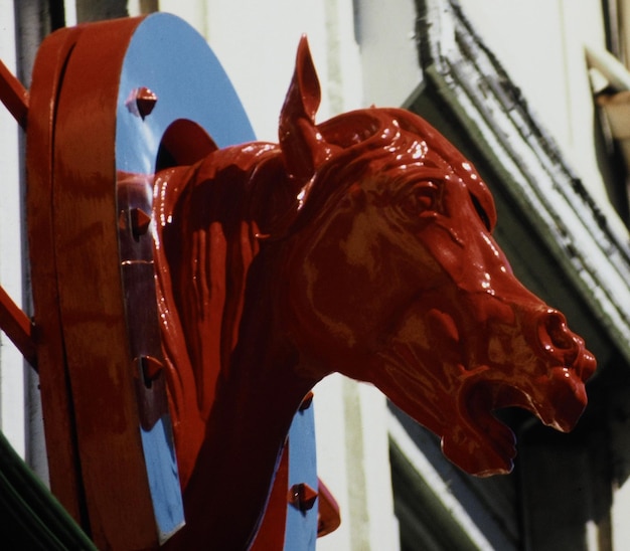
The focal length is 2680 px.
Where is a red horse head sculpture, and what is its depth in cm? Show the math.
Location: (344, 300)
Endpoints: (163, 304), (558, 312)
Apparent size = sqrt((558 - 163)^2 + (312 - 304)^2) = 395 px
Physical size ≈ 68.0 cm
Distance = focal length * physical size / apparent size = 2680 * 68.0 / 395 = 461.4 cm
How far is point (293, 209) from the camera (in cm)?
465.9
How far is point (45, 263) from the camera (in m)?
4.49
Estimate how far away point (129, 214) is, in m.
4.52
